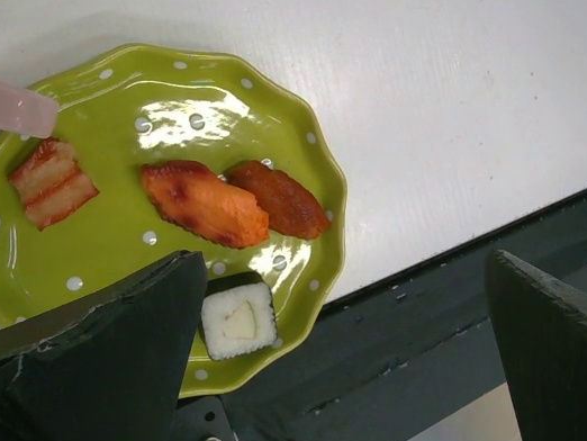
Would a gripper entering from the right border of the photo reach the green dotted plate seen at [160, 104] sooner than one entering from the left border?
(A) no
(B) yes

A

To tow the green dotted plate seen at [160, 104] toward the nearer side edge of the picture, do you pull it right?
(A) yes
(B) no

B

